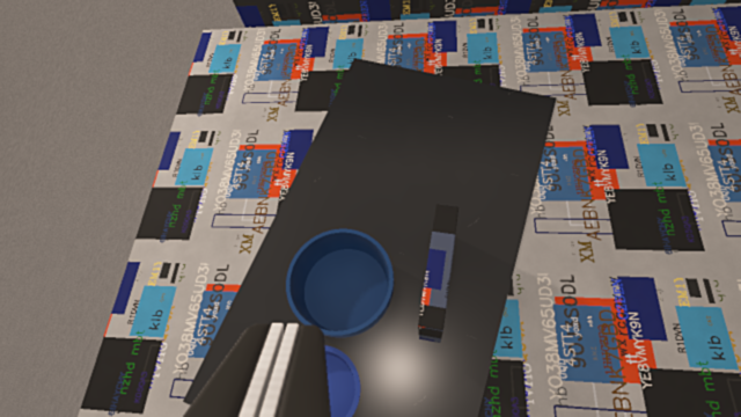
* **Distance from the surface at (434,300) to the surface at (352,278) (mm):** 106
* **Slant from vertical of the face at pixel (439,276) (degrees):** 90
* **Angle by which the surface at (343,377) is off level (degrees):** 0
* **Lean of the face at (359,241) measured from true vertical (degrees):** 7
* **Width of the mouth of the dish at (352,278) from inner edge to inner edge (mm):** 91
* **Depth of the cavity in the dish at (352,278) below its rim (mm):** 34
